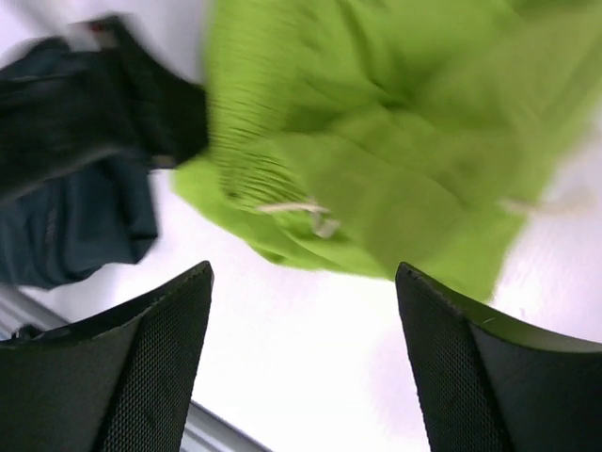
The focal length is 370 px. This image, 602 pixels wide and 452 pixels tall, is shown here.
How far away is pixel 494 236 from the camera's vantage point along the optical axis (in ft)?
0.853

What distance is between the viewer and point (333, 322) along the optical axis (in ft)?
1.120

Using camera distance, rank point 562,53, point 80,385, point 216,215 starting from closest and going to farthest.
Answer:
point 80,385 → point 562,53 → point 216,215

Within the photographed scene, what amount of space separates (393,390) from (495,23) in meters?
0.307

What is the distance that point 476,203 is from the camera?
0.809ft

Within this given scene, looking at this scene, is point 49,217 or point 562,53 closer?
point 562,53

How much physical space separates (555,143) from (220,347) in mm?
358

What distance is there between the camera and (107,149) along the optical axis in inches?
9.72

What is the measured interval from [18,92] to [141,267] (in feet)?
0.816

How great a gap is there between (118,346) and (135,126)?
21.0 centimetres

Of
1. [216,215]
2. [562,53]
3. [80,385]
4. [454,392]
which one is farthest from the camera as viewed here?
[216,215]

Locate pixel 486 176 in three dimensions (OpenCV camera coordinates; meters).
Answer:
(0.127, -0.027, 0.244)

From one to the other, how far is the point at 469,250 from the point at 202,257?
261mm

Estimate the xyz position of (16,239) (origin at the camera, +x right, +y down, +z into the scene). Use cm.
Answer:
(-34.0, 2.9, 43.0)

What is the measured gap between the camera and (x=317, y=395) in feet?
1.177

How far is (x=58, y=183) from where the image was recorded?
381mm

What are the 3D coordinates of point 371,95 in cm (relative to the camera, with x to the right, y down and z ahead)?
(5.4, -9.3, 27.7)

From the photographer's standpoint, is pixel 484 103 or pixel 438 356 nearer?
pixel 438 356

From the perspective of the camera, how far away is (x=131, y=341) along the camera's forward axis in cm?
8.1

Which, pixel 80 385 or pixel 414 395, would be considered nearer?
pixel 80 385

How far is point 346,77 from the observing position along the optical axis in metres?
0.275

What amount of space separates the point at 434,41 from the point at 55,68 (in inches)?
14.87

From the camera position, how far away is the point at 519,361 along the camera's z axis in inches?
2.52
